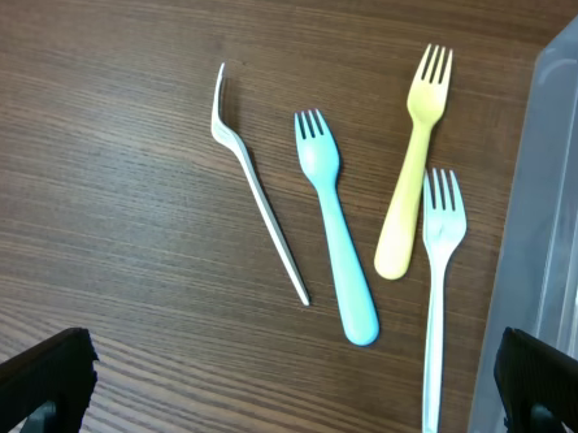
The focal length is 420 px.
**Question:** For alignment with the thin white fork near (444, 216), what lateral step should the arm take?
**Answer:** right by 9.3 centimeters

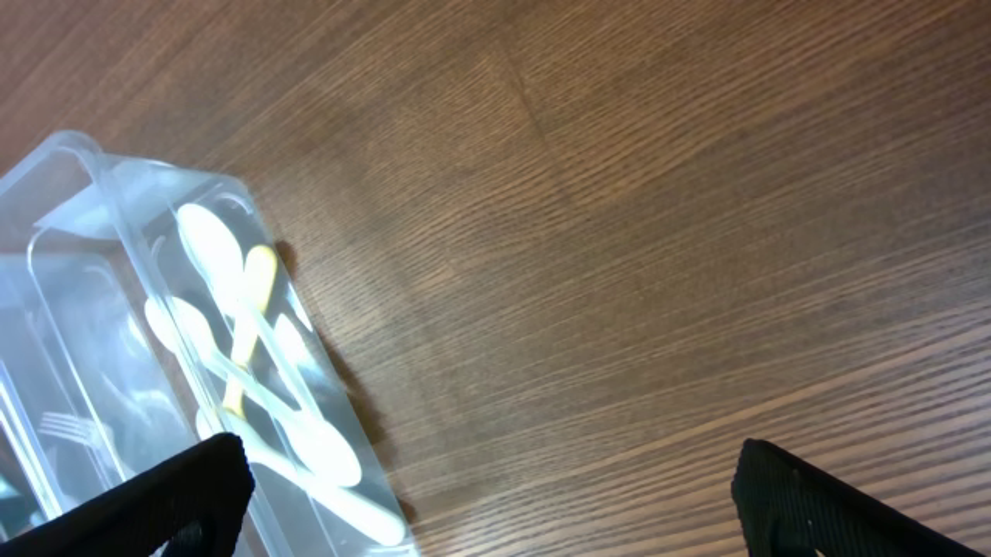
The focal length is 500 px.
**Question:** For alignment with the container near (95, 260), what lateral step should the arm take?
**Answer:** left by 29.1 centimeters

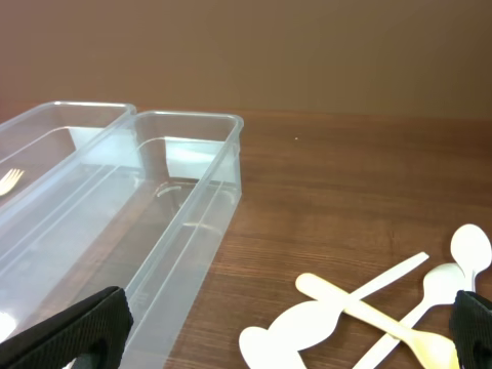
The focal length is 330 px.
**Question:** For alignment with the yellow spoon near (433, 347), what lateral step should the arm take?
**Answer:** right by 10.5 centimeters

